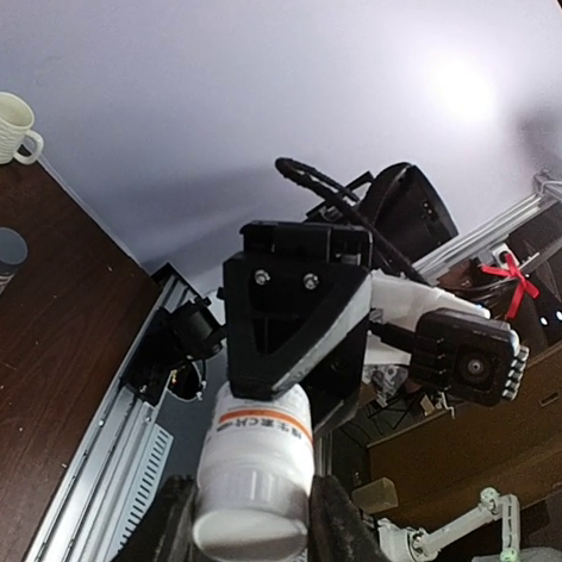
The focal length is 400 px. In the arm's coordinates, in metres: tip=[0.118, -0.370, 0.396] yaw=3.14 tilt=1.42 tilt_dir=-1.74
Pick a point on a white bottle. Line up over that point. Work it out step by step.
White bottle: pixel (257, 463)
Going straight down, the gripper lands at: (251, 495)
Error right in the picture: about -0.007 m
Error up in the picture: about 0.004 m
Picture right, in the arm's axes = (cos(yaw), sin(yaw)) = (cos(3.14), sin(3.14)) = (-1.000, 0.002)
Picture up, in the arm's axes = (-sin(yaw), cos(yaw)) = (-0.002, -1.000)
Move = error right * picture right + error up * picture up = -0.007 * (-1.000, 0.002) + 0.004 * (-0.002, -1.000) = (0.007, -0.004) m
New position = tip + move = (0.118, -0.370) + (0.007, -0.004) = (0.125, -0.374) m
Distance to move = sqrt(0.007^2 + (-0.004)^2) = 0.008 m
Lined up to begin with (within 0.02 m)? 0.008 < 0.02, so yes
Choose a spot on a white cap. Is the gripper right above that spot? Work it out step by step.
White cap: pixel (253, 509)
Going straight down, the gripper lands at: (251, 495)
Error right in the picture: about -0.010 m
Error up in the picture: about -0.009 m
Picture right, in the arm's axes = (cos(yaw), sin(yaw)) = (cos(3.14), sin(3.14)) = (-1.000, 0.002)
Picture up, in the arm's axes = (-sin(yaw), cos(yaw)) = (-0.002, -1.000)
Move = error right * picture right + error up * picture up = -0.010 * (-1.000, 0.002) + (-0.009) * (-0.002, -1.000) = (0.010, 0.009) m
New position = tip + move = (0.118, -0.370) + (0.010, 0.009) = (0.128, -0.361) m
Distance to move = sqrt(0.010^2 + 0.009^2) = 0.013 m
Lined up (within 0.02 m)? 0.013 < 0.02, so yes
